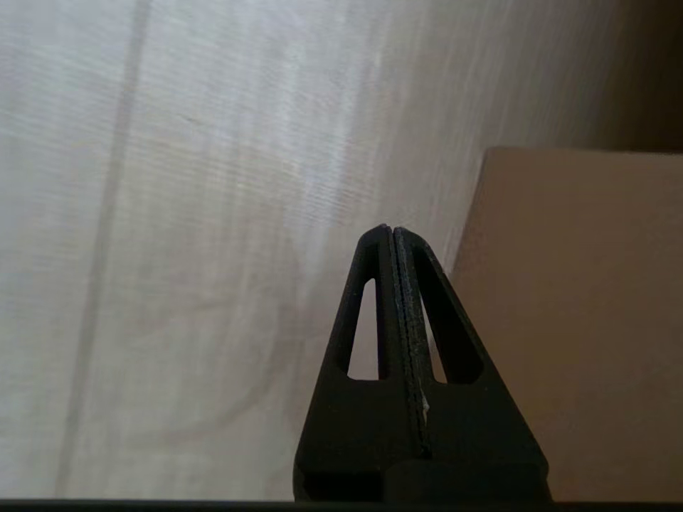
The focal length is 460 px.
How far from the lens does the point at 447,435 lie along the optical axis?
72mm

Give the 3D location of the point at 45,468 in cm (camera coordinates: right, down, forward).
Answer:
(-11.3, 8.1, 17.7)

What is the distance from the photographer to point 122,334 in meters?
0.174

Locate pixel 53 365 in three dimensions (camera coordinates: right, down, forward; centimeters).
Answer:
(-10.5, 4.0, 17.0)

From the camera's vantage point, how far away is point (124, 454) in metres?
0.184

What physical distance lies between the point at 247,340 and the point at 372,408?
0.126 meters

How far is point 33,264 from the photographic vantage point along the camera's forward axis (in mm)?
161

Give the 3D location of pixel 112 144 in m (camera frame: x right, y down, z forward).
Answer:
(-0.078, -0.038, 0.159)

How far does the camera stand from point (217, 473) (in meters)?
0.200

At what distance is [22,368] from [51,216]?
56 millimetres

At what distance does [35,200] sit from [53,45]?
5.0cm

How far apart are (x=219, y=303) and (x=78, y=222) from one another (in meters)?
0.057

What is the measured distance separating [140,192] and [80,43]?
50mm

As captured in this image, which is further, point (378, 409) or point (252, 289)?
point (252, 289)

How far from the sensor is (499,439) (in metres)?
0.071

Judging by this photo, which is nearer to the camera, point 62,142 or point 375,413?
point 375,413

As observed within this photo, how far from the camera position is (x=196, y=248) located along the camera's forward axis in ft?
0.578

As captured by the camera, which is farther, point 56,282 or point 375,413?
point 56,282

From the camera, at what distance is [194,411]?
0.190 m

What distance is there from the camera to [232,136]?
0.178m
